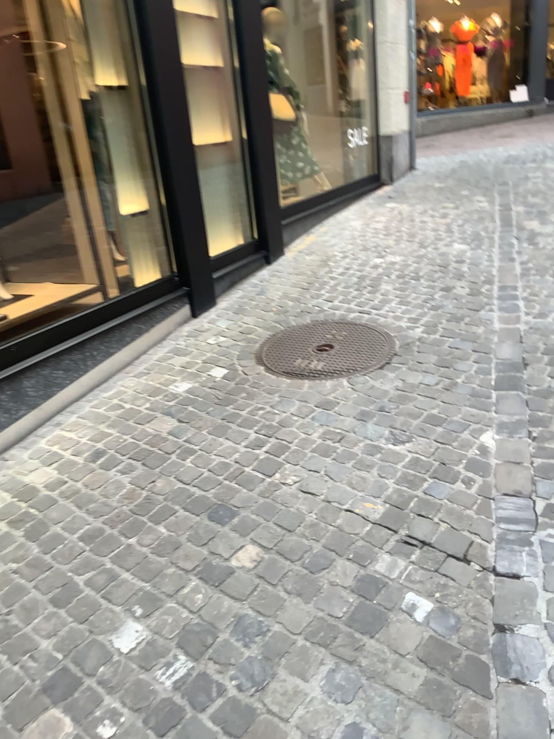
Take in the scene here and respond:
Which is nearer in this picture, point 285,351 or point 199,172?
point 285,351

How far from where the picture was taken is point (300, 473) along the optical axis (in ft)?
7.70

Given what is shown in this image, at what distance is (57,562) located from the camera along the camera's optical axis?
6.72 ft

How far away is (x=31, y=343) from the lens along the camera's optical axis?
2.84 m

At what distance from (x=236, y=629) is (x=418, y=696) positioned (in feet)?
1.69

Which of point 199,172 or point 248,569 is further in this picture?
point 199,172

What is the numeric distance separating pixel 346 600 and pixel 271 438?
0.91 m

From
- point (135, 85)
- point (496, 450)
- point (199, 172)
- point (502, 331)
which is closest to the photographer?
point (496, 450)

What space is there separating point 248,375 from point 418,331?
3.31 feet

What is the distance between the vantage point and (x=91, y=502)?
2.33 metres

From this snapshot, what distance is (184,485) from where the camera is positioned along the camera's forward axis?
2.36m

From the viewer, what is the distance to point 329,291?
162 inches

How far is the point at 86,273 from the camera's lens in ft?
13.1

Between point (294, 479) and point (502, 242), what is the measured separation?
10.4 feet

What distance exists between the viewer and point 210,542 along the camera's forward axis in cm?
206

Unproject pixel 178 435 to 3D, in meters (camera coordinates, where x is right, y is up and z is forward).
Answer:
(-0.43, -0.29, 2.68)

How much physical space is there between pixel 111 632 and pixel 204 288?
8.03ft

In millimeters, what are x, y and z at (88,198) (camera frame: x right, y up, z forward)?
(-1213, 1102, 3944)

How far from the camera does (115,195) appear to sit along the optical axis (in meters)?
3.91

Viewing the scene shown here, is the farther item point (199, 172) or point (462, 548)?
point (199, 172)

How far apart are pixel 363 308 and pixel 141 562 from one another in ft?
7.48

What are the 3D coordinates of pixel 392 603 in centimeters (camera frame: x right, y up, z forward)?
(33, -67, 176)

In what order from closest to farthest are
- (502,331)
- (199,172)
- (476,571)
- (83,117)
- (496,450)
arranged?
(476,571), (496,450), (502,331), (83,117), (199,172)
